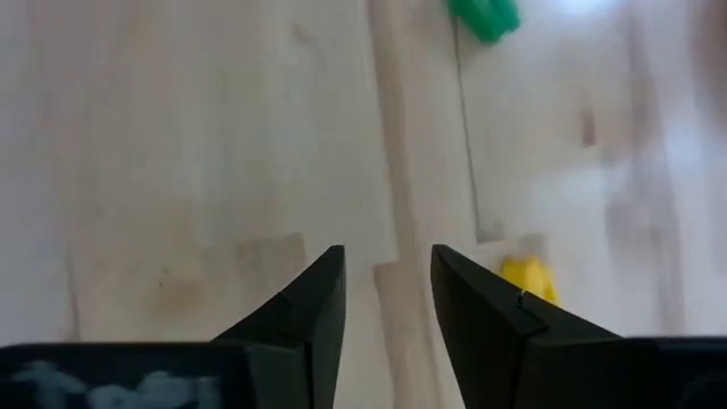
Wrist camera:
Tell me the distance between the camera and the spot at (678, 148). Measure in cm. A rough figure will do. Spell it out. twenty-three centimetres
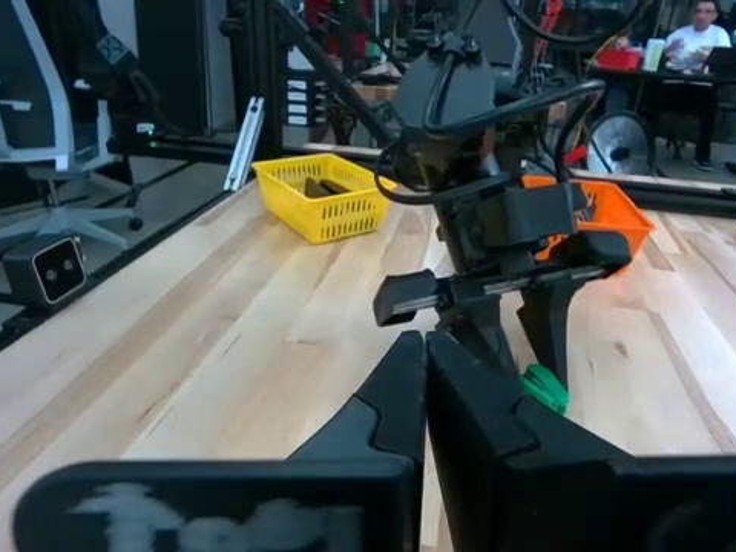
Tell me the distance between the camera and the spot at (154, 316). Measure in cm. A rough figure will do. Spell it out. forty-one centimetres
